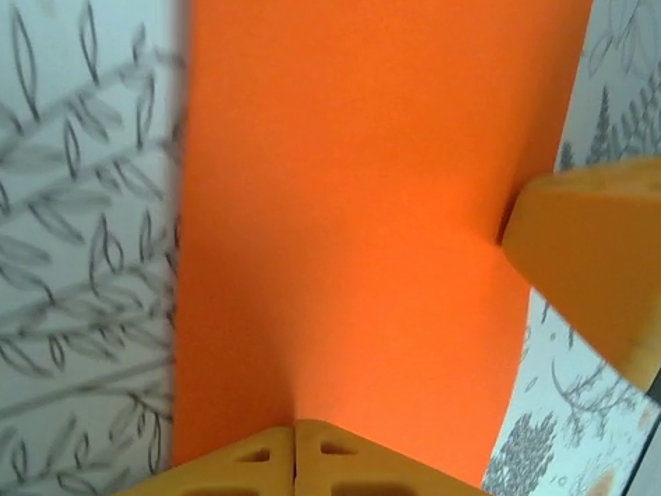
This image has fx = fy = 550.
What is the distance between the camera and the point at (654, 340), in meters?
0.096
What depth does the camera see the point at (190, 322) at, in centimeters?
7.2
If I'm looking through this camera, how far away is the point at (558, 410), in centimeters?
18.4
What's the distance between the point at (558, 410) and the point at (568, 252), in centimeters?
9.6
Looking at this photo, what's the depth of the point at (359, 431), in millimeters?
107
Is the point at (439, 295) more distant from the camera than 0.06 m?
Yes.
